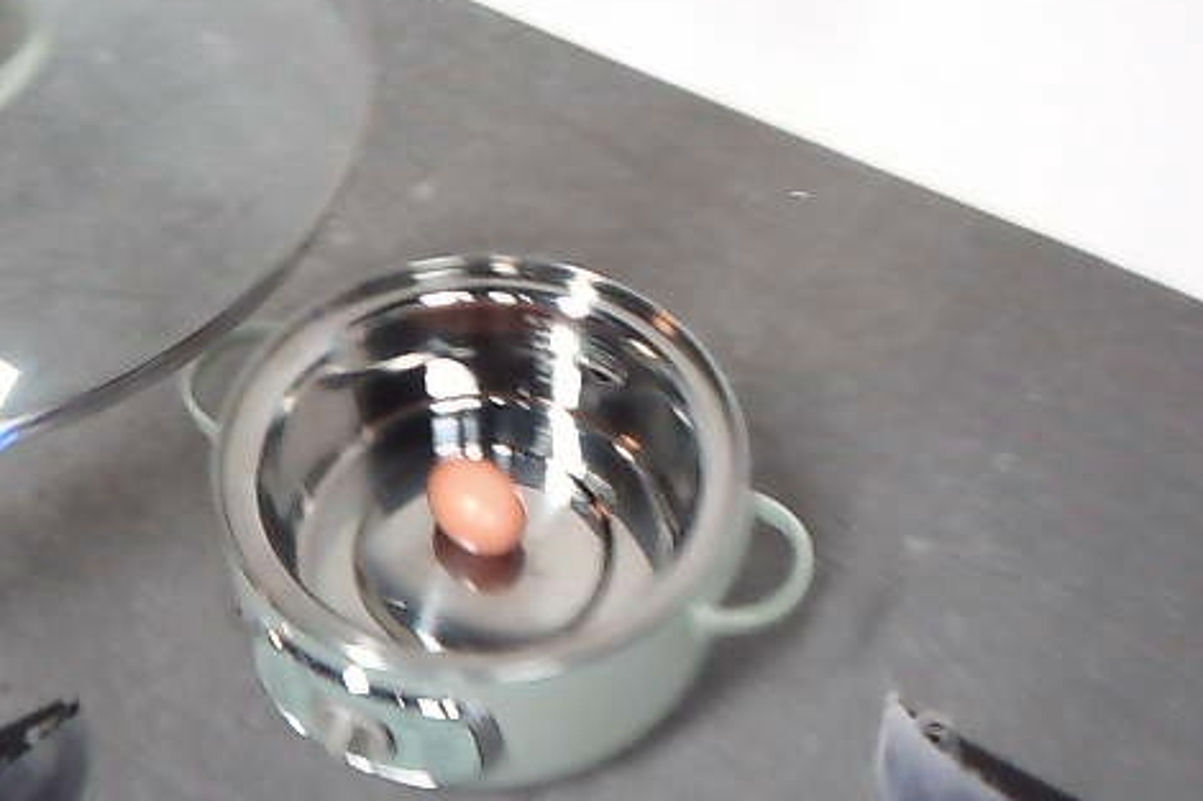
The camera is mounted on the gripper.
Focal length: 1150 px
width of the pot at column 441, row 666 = 0.23 m
